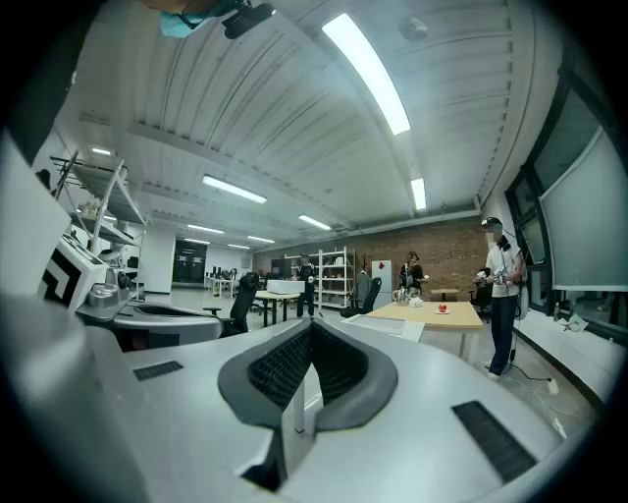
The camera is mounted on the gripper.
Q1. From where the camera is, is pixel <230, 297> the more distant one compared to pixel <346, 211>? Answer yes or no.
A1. Yes

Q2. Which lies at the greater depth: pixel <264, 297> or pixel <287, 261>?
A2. Pixel <287, 261>

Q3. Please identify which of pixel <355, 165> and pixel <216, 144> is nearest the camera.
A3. Pixel <216, 144>

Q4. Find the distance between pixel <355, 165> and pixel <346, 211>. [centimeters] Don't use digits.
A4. One hundred eighty-nine centimetres

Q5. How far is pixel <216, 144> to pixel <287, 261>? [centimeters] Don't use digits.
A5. Three hundred eighty-four centimetres

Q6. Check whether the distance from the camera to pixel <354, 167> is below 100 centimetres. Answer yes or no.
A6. No

